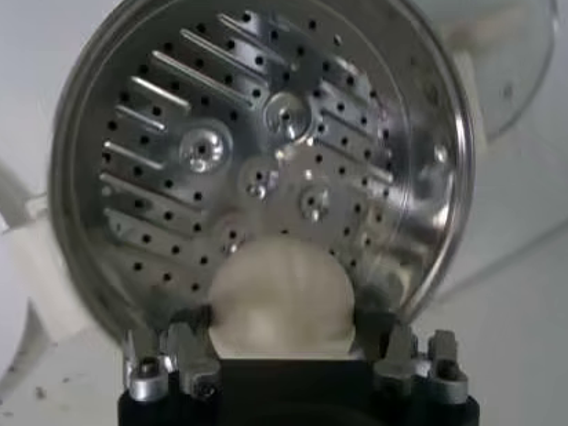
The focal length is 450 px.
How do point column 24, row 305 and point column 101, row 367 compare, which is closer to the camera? point column 24, row 305
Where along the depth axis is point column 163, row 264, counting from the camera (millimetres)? 351
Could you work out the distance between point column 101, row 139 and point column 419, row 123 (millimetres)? 256
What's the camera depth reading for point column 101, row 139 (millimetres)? 315
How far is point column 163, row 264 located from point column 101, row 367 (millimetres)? 229
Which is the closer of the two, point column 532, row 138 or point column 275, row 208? point column 275, row 208
